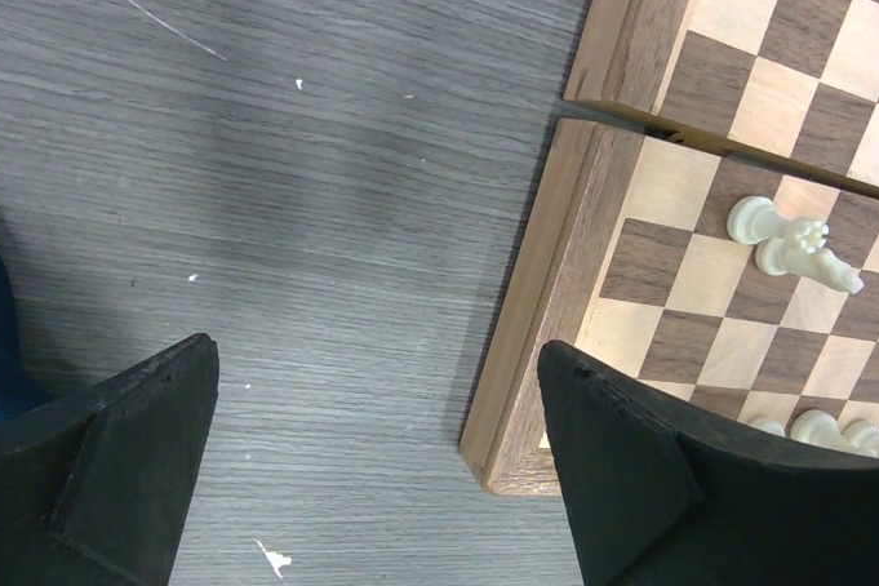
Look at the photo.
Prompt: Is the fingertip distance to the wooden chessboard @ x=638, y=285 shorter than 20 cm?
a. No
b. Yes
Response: b

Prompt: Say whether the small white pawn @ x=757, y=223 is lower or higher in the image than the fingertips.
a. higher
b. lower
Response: a

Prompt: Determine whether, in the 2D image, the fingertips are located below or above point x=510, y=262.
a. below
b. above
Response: a

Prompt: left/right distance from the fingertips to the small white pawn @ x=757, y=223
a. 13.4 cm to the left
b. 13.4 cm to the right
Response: b

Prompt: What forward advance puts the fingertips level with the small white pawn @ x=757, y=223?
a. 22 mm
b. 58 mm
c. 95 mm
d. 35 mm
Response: b

